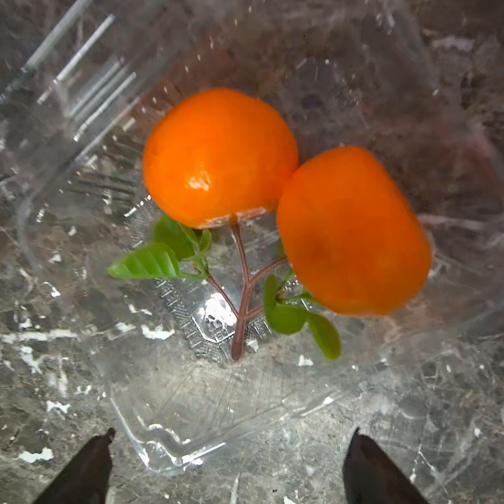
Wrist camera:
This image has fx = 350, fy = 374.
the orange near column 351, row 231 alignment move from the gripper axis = right: 0.040 metres and up: 0.042 metres
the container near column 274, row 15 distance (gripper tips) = 0.177 metres
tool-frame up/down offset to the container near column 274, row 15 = up: 0.108 metres
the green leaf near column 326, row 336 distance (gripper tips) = 0.065 metres
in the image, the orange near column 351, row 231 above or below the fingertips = above
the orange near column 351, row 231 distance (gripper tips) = 0.072 metres
